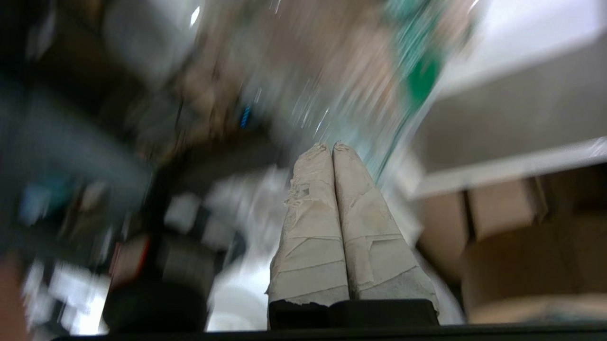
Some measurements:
- camera to the spot at (580,142) distance pls
A rough figure will do.
- About 29 centimeters
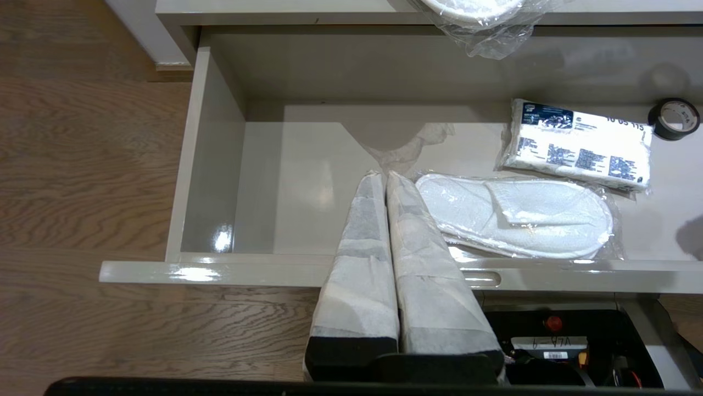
- camera to the spot at (386,113) distance pls
A rough figure will do.
- About 57 centimeters
